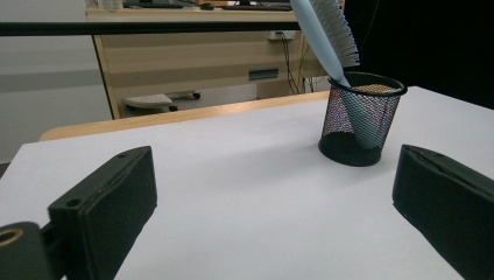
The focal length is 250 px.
Q1. With the gripper opened to 4 cm, will the cup @ (362,104) fit between the fingers?
A1. no

Q2. What's the overall length of the cup @ (362,104) (centimeters)? Number only.
A2. 12.4

Q3. What's the depth of the brush handle @ (364,130) in this frame (centimeters)? Number only.
A3. 29.6

Q4. Length of the straight line joining the cup @ (362,104) and the brush handle @ (364,130) (centimeters)? Number only.
A4. 3.3

